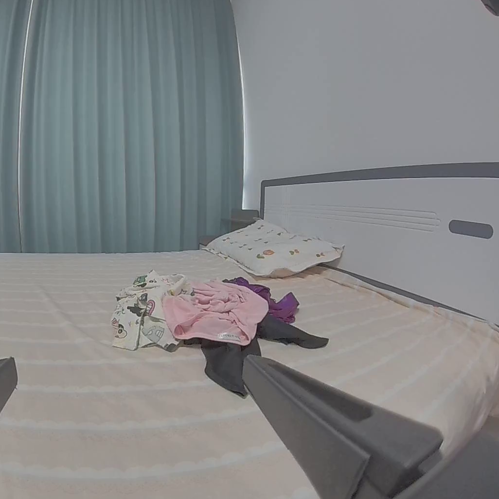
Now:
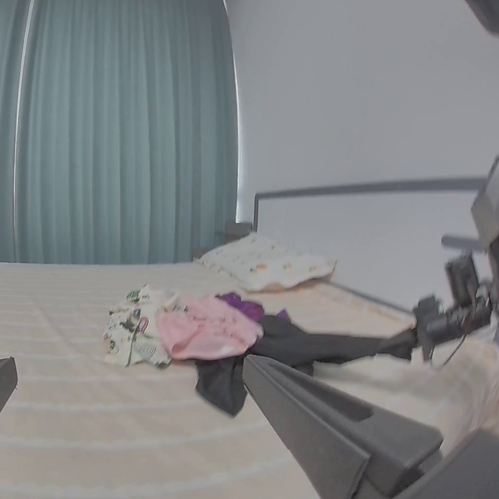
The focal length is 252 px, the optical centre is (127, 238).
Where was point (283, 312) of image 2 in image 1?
[290, 296]
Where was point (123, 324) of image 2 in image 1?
[130, 308]
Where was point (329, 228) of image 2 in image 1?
[336, 214]
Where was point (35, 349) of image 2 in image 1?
[44, 335]
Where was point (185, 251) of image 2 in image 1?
[191, 238]
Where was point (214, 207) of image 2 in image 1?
[220, 195]
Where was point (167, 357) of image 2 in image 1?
[174, 340]
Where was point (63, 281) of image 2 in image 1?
[70, 270]
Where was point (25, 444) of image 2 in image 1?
[34, 426]
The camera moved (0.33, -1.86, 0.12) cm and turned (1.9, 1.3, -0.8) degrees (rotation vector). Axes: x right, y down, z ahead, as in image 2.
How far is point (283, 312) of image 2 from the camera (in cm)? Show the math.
Same point in image 1: (290, 296)
Lens distortion: too large to triangulate
Estimated depth ≈ 62.0 cm
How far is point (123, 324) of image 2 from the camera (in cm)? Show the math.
Same point in image 1: (130, 308)
Lens distortion: small
Corrected for the turn = (130, 308) rotated by (-1.9, -1.3, 0.8) degrees = (123, 317)
Shift in y = 317 - 324 = -7 px, too small to triangulate
Estimated depth ≈ 58.3 cm
